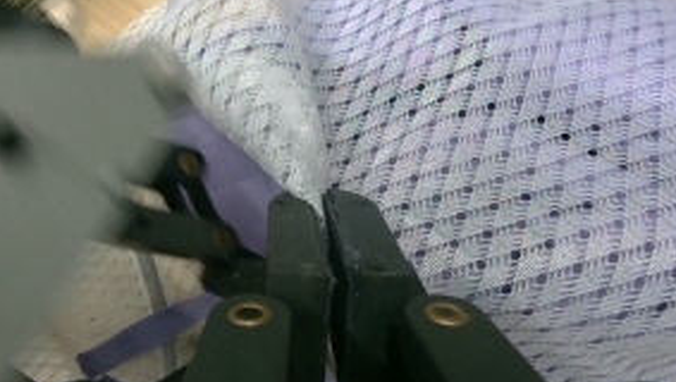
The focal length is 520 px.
camera-nearest of point 199,304 and point 218,106: Point 218,106.
camera-nearest of point 349,244 and point 91,294: Point 349,244.
camera-nearest of point 256,344 and point 318,170: Point 256,344.
point 130,376 distance from viewpoint: 182 mm.
range point 199,304 to point 349,244: 124 mm.
point 218,106 distance from point 130,376: 114 mm.
spatial distance point 91,294 to point 256,344: 157 mm.
